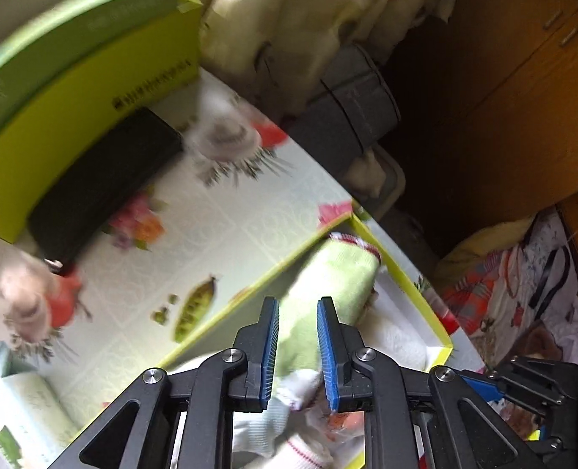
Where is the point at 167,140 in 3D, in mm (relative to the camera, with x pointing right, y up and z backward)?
(-107, 83, -201)

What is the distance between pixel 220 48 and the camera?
0.775ft

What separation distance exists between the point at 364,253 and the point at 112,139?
235 millimetres

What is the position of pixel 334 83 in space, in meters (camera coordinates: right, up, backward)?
(0.094, 0.315, -0.473)

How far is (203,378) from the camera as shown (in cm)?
6.6

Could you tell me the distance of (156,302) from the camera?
0.170 metres

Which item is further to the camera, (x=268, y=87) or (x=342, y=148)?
(x=342, y=148)

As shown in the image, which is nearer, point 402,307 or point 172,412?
point 172,412

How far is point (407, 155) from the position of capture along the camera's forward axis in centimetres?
83.1

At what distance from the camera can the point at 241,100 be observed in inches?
9.59

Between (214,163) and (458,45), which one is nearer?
(214,163)

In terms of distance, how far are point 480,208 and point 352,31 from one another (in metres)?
0.795

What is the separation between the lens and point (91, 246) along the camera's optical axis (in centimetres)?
16.7

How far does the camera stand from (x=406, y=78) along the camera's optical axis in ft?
2.062

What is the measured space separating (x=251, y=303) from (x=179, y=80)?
23.9 cm

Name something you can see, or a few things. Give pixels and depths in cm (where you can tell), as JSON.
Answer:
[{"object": "red-trimmed cuff", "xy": [355, 241], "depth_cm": 16.8}, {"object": "open yellow-rimmed box", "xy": [432, 319], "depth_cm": 18.5}, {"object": "wipes pack", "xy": [22, 412]}]

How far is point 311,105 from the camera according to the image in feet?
1.494

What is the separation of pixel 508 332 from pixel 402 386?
981 mm
